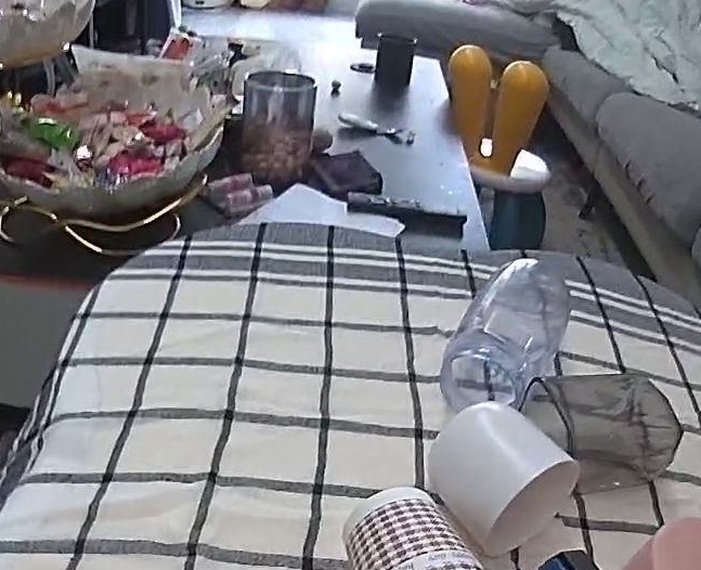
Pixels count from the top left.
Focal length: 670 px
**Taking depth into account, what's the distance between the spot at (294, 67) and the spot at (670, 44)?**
1.511 metres

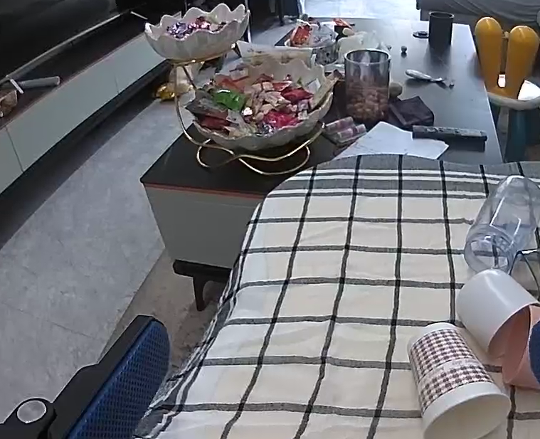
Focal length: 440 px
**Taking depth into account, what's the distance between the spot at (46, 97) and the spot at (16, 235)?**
0.516 metres

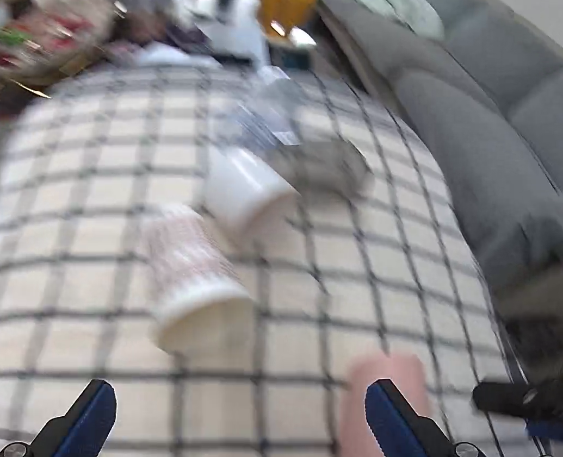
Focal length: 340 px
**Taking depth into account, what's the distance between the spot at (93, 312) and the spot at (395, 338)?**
0.262 metres

